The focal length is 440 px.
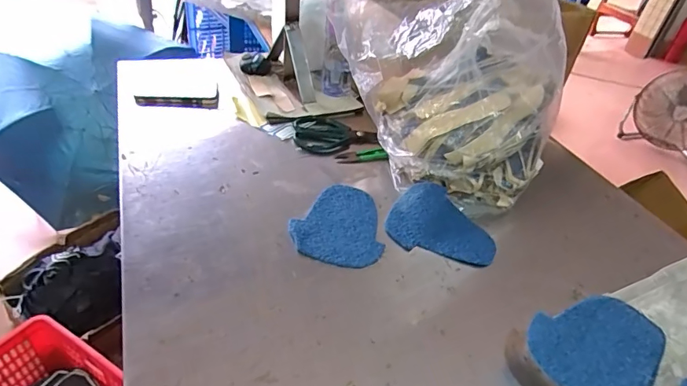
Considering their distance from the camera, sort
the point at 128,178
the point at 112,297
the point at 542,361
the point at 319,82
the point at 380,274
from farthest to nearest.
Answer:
1. the point at 112,297
2. the point at 319,82
3. the point at 128,178
4. the point at 380,274
5. the point at 542,361

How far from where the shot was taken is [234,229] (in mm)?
597

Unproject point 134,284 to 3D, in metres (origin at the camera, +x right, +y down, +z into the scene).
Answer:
(-0.241, 0.105, 0.510)

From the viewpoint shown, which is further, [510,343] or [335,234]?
[335,234]

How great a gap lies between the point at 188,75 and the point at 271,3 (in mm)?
416

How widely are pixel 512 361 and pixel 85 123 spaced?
64.37 inches

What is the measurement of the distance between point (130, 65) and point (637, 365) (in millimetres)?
985

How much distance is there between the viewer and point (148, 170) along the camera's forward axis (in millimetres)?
673

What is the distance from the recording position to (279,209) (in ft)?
2.090

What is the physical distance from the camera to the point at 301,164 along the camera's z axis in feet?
2.441

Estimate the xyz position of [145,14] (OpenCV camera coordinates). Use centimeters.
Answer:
(-95.6, -85.9, 215.9)

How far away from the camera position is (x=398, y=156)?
71.7 cm

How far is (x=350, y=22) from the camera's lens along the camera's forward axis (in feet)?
2.638

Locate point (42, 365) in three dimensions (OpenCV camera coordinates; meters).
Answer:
(-0.746, 0.428, 1.092)

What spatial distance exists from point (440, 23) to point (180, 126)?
48.6 cm

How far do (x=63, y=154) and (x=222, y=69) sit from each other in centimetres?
96.6

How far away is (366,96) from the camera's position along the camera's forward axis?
0.705 meters

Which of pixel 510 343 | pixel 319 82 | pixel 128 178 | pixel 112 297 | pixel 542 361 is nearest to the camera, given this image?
pixel 542 361

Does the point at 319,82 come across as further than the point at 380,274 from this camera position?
Yes

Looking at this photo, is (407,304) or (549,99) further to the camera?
(549,99)

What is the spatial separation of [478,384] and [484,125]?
0.371m

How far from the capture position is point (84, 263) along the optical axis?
4.129 feet

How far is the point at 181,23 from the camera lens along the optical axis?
2.357 meters
